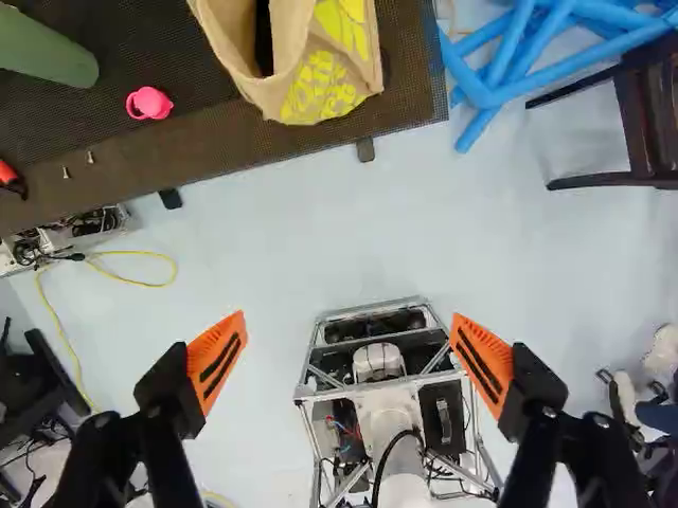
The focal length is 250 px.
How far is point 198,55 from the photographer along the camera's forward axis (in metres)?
0.440

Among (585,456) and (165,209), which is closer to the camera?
(585,456)

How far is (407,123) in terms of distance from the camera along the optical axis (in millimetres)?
466

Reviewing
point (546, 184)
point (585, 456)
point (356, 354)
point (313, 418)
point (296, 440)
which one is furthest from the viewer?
point (296, 440)

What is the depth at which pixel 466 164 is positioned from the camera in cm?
109.2

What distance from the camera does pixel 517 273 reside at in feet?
4.008

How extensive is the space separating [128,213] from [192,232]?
0.912 ft

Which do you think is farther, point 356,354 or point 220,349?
point 356,354

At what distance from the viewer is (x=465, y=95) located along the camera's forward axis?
3.242ft

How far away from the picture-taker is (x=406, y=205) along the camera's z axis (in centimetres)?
113.9

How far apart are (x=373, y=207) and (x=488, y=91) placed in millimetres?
570

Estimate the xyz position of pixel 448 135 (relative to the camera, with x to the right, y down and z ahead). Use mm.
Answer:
(424, -534, 1061)

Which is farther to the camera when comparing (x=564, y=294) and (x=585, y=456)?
(x=564, y=294)

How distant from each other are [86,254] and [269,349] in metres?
0.974

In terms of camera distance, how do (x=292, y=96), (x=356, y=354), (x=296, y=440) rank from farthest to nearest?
(x=296, y=440) → (x=356, y=354) → (x=292, y=96)

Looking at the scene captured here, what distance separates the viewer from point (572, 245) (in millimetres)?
1181

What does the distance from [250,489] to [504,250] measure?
2.077m

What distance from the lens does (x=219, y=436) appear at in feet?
4.883

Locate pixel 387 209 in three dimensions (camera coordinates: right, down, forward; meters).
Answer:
(0.179, -0.246, 1.142)

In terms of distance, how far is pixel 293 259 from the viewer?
120.3cm

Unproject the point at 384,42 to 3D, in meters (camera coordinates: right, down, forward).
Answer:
(0.063, -0.378, 0.432)

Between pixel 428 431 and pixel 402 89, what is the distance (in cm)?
92.6

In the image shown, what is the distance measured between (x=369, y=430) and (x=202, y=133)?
0.870 m
